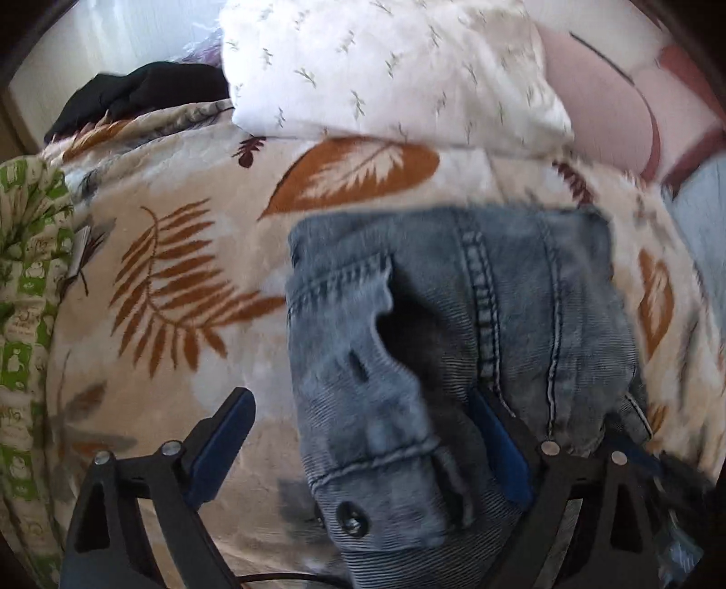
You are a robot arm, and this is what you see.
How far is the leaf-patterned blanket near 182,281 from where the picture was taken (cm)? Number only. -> 16.8
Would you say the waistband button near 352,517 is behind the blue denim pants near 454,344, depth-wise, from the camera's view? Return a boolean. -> False
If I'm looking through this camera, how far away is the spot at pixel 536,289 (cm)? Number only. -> 10.9
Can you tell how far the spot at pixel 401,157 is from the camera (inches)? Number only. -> 9.0
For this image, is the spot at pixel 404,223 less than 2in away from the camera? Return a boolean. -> False
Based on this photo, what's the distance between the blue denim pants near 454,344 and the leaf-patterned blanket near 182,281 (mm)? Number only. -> 178
